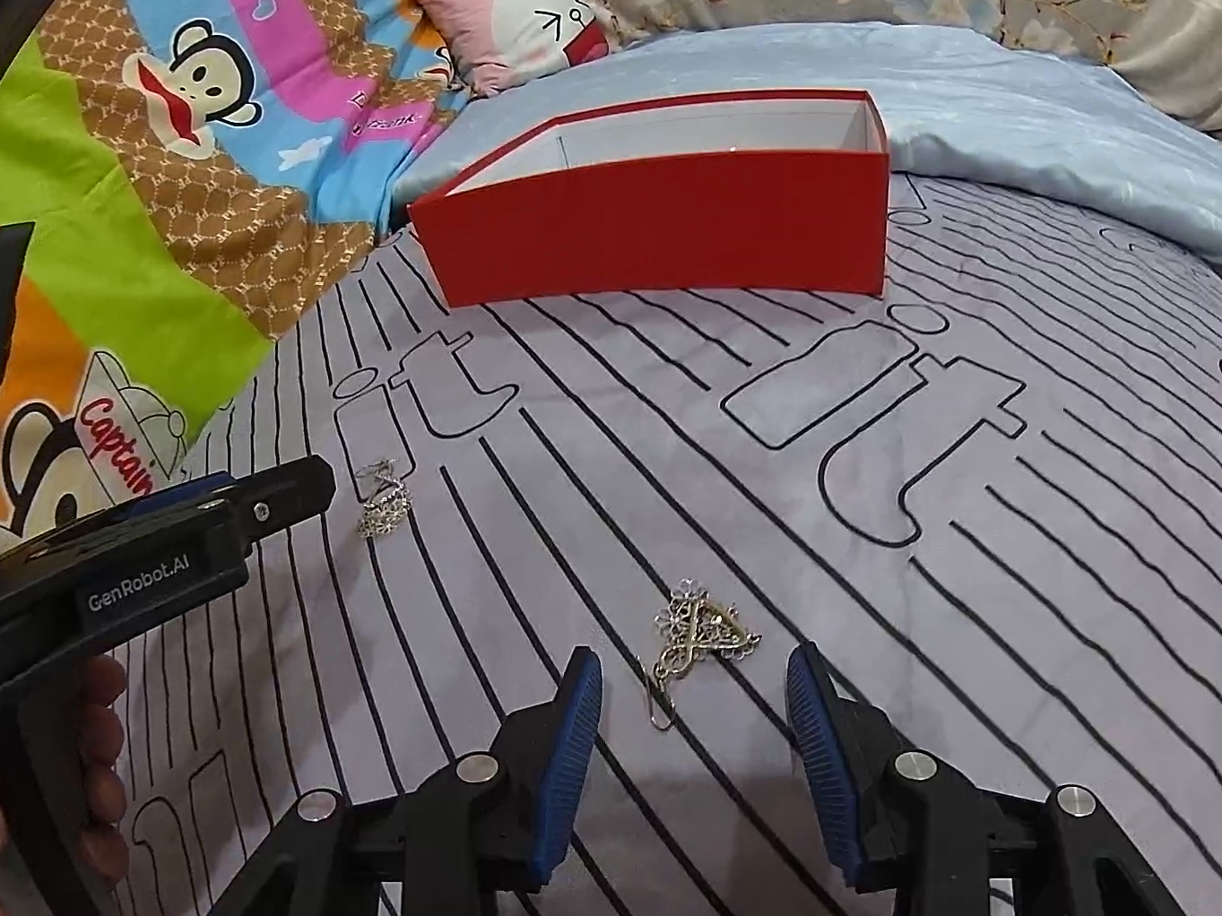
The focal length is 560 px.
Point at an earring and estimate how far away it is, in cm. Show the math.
Position in the image: (700, 632)
Edge pixels: (644, 684), (729, 605)
Apparent span = √((729 − 644)² + (684 − 605)²) = 116 px
Physical span ≈ 3.0 cm
Depth = focal length × physical span / apparent span = 560 × 3.0 / 116 = 14.5 cm
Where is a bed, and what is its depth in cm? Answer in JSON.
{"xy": [1095, 605], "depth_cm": 12.3}
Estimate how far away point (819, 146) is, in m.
0.306
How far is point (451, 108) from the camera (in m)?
0.580
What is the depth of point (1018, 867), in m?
0.061
